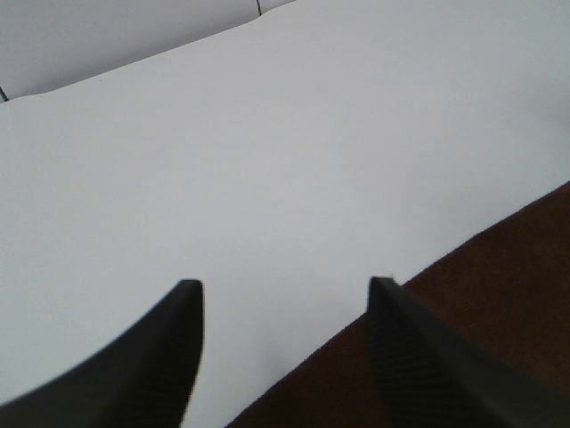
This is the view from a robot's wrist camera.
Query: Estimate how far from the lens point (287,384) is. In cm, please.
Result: Maybe 22.9 centimeters.
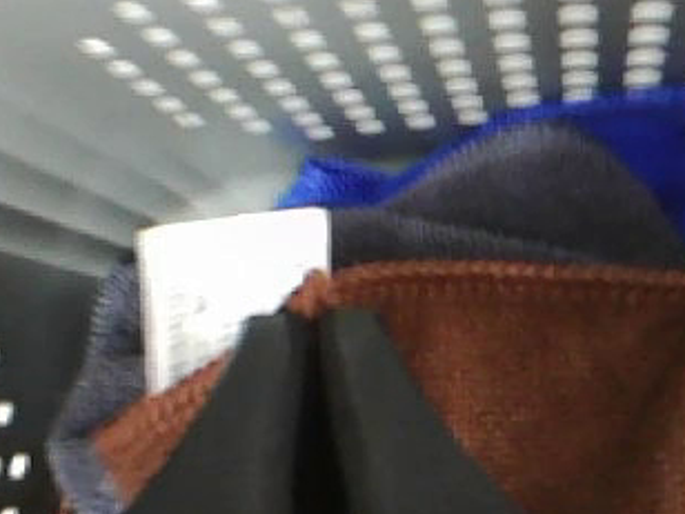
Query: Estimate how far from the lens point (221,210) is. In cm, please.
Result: Maybe 25.8 centimeters.
